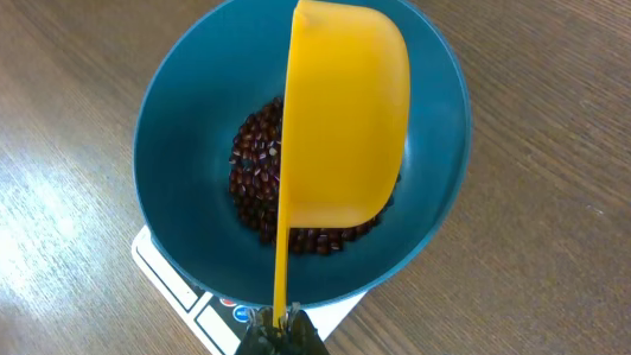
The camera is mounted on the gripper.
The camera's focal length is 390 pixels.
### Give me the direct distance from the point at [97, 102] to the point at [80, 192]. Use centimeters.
8.6 centimeters.

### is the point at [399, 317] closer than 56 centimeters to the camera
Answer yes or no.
Yes.

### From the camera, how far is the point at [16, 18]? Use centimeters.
39.9 centimeters.

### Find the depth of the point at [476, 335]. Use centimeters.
24.0 centimeters.

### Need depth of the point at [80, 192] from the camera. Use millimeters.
327 millimeters.

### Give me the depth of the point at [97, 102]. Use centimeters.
34.7 centimeters.

